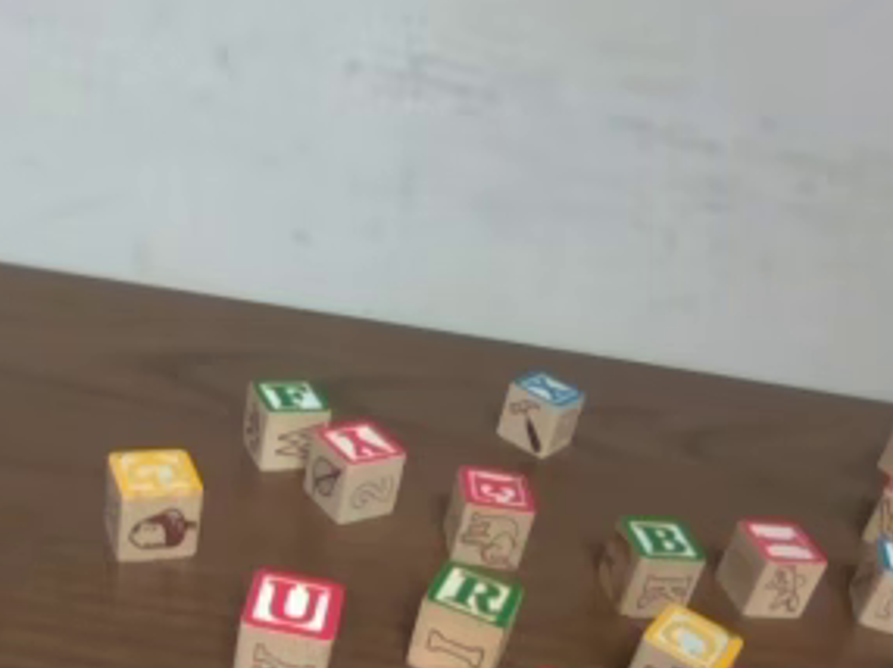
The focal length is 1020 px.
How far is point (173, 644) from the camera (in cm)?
34.8
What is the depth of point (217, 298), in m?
0.60
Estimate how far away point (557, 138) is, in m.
0.58
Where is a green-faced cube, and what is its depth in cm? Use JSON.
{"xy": [473, 600], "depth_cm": 35.3}
